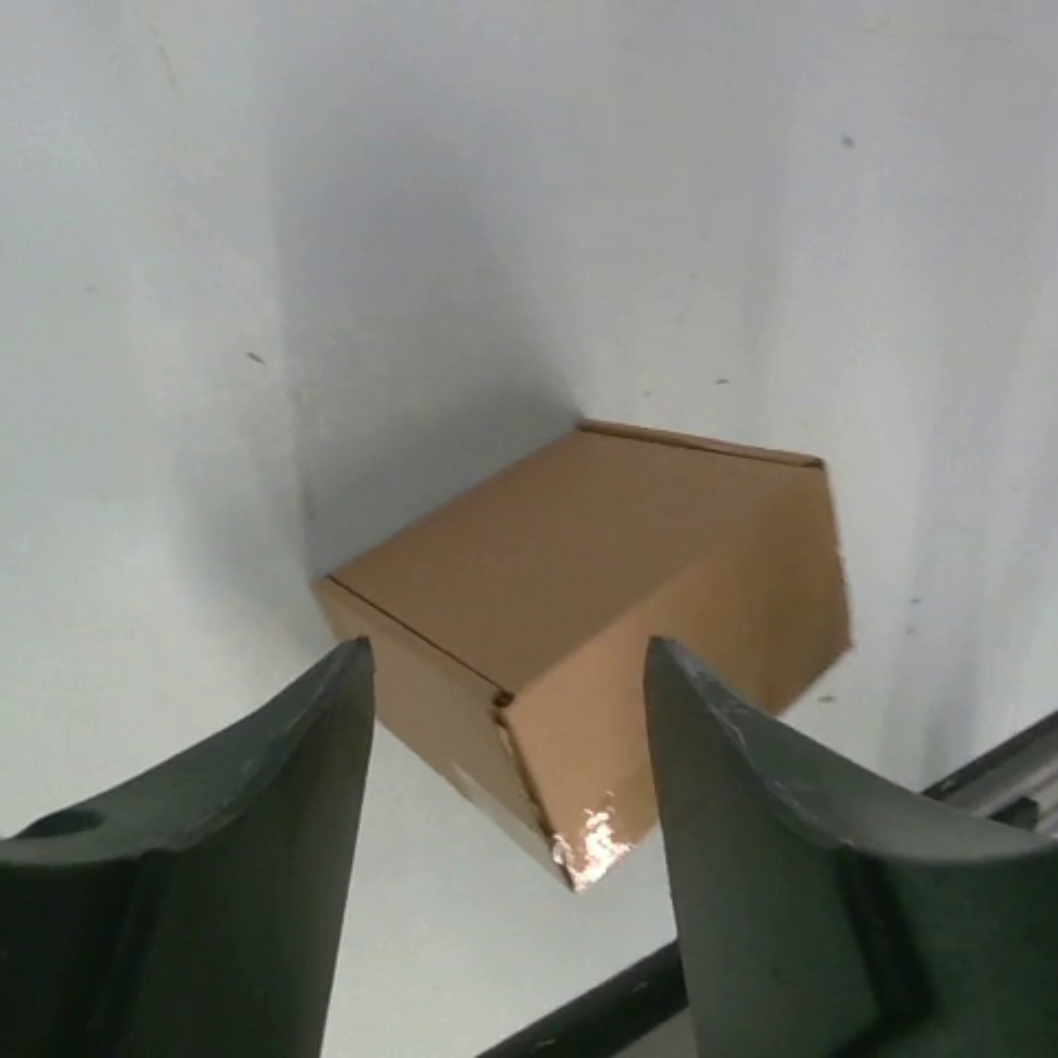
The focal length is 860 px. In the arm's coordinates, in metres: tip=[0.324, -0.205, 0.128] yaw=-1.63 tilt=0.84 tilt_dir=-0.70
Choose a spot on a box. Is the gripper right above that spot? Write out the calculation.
Box: at (512, 611)
Where the gripper would land: (276, 514)
Offset right in the picture ≈ 0.033 m
Offset up in the picture ≈ -0.015 m
Picture right, in the arm's axes = (cos(yaw), sin(yaw)) = (cos(-1.63), sin(-1.63)) = (-0.059, -0.998)
Picture up, in the arm's axes = (-sin(yaw), cos(yaw)) = (0.998, -0.059)
Move = offset right · picture right + offset up · picture up = 0.033 · (-0.059, -0.998) + (-0.015) · (0.998, -0.059) = (-0.017, -0.032) m
Target = tip + move = (0.324, -0.205) + (-0.017, -0.032) = (0.307, -0.237) m
Length of the move = √((-0.017)² + (-0.032)²) = 0.036 m
Lined up (within 0.02 m)? 0.036 ≥ 0.02, so no
